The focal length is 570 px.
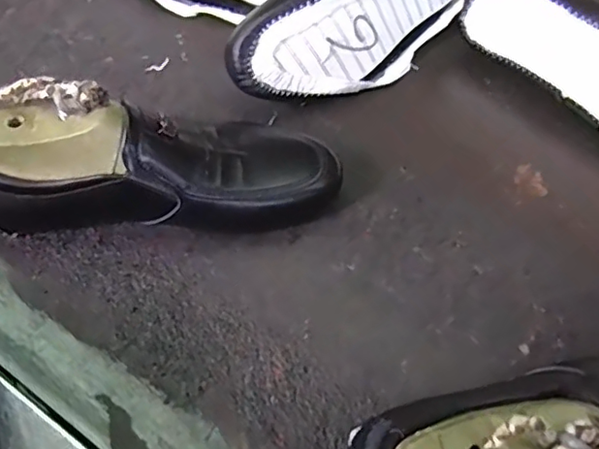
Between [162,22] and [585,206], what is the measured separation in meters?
0.412

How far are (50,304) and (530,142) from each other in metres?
0.413

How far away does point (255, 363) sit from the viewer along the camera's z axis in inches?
14.77

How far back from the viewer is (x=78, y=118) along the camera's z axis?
1.154 feet

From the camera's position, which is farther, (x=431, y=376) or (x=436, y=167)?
(x=436, y=167)

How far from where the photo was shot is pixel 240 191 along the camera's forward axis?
1.288 ft

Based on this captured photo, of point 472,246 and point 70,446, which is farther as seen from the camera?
point 472,246

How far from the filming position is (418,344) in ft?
1.294

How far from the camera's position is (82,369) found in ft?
1.169

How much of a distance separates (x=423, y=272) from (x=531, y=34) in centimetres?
24.2

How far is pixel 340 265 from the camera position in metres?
0.420

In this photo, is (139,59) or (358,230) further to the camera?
(139,59)

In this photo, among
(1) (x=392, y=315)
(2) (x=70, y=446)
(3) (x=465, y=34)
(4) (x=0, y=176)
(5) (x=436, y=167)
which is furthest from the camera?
(3) (x=465, y=34)

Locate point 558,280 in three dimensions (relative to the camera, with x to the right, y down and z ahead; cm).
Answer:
(19.3, 4.2, 43.1)

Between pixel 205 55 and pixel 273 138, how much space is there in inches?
5.65

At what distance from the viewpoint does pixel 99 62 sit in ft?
1.668

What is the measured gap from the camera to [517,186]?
0.478 m

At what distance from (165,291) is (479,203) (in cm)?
25.8

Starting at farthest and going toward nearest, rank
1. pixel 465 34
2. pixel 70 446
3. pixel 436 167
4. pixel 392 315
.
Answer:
pixel 465 34 → pixel 436 167 → pixel 392 315 → pixel 70 446

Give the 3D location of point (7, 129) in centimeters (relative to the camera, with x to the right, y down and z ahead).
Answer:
(-18.4, -6.0, 35.2)

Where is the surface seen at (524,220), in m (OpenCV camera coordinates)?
(0.179, -0.003, 0.459)

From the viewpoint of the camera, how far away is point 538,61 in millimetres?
510

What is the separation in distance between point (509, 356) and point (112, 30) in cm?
44.1
